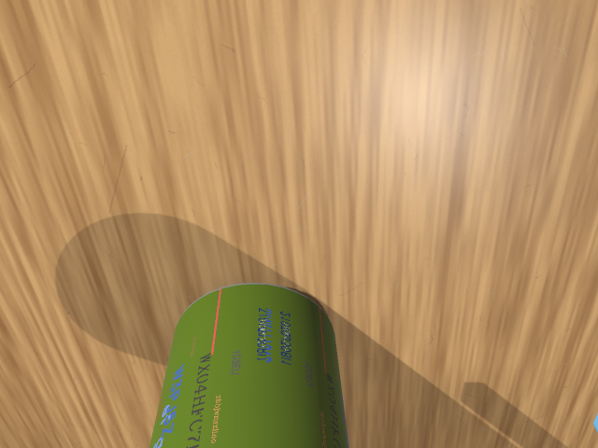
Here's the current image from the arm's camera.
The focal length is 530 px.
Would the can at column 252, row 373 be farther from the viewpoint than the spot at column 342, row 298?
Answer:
no
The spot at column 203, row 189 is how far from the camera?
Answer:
approx. 8.0 inches
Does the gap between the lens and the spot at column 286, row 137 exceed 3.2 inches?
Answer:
yes
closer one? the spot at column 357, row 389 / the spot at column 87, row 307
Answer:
the spot at column 87, row 307
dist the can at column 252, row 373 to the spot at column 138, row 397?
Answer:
approx. 4.5 inches
